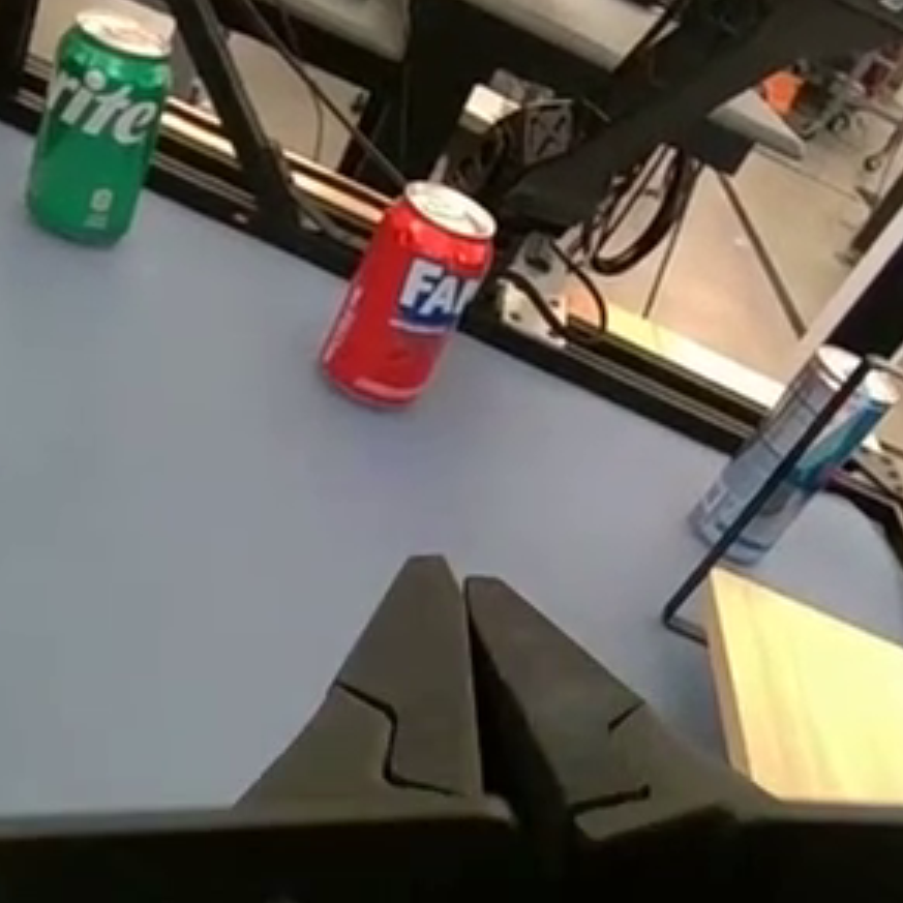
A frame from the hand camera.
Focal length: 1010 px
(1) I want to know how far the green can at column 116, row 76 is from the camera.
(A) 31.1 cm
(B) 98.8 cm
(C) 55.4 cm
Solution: (C)
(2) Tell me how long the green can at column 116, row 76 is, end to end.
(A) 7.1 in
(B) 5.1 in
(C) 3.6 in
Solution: (B)
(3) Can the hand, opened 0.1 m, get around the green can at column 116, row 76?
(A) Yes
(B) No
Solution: (A)
